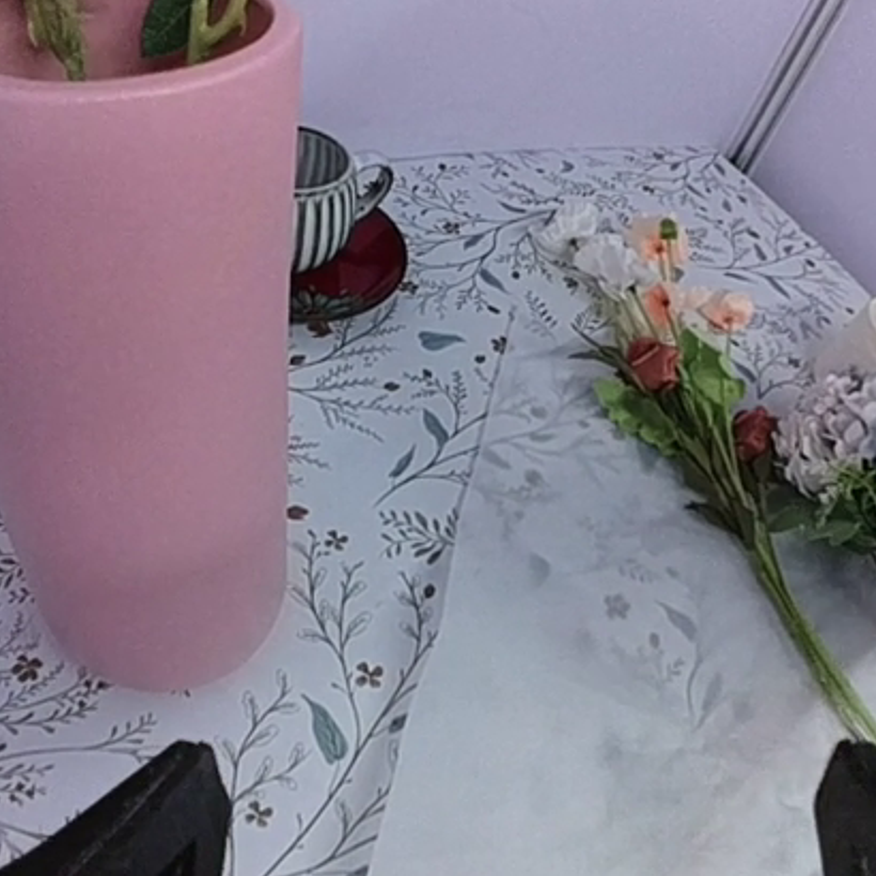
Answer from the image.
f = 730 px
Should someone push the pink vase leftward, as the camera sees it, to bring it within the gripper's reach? No
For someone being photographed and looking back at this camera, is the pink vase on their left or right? Right
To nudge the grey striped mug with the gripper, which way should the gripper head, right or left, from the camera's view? Left
